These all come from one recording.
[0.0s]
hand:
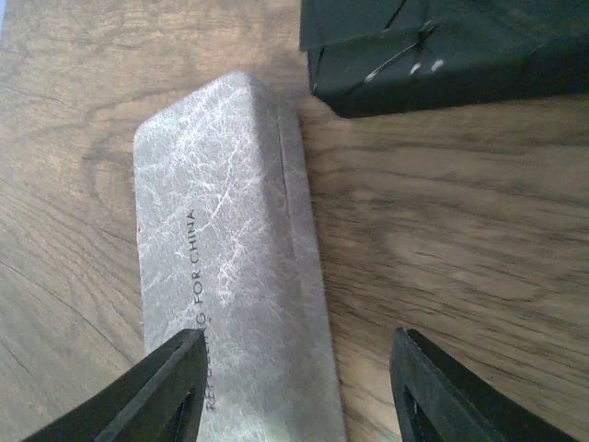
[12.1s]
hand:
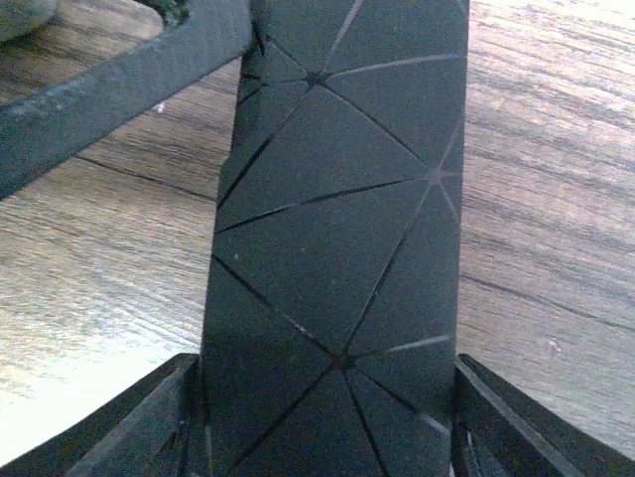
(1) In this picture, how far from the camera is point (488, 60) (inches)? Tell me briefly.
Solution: Maybe 4.6 inches.
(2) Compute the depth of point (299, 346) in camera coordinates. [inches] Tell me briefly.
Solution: 2.9 inches.
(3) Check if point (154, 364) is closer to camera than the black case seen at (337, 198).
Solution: nope
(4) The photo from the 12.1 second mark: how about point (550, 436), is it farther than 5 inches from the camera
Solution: nope
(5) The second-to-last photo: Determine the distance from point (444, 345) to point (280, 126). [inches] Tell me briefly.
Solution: ~3.5 inches
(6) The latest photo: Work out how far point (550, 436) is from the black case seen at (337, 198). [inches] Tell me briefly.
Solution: Looks like 2.1 inches.
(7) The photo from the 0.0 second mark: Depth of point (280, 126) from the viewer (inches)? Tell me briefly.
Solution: Estimated at 5.0 inches.
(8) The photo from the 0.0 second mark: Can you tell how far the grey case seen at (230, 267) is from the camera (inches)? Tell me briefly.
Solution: I'd estimate 4.5 inches.
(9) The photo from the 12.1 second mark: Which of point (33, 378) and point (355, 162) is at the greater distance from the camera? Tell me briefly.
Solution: Point (33, 378).
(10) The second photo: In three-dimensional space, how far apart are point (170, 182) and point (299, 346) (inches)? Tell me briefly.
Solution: Roughly 2.5 inches.
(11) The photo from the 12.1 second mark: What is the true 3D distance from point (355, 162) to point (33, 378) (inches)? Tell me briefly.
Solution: Roughly 4.1 inches.
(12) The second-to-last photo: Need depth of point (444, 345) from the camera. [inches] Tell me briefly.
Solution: Close to 4.4 inches.
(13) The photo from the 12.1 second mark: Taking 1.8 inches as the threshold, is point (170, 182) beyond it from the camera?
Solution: yep
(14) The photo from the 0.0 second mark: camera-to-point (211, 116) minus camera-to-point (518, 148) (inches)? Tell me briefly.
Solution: About 0.8 inches further away.
